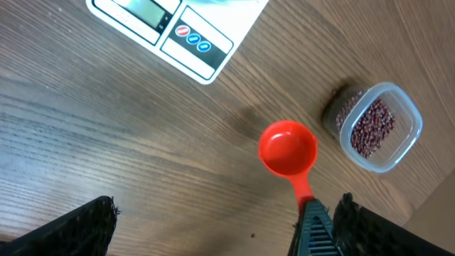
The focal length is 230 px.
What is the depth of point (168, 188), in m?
0.344
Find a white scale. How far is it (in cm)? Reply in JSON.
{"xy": [192, 31], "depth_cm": 25.4}
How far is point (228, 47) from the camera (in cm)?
27.2
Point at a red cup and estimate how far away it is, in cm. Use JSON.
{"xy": [288, 141], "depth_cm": 27.1}
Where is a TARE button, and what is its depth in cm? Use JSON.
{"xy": [204, 45], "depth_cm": 26.4}
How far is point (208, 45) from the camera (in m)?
0.265
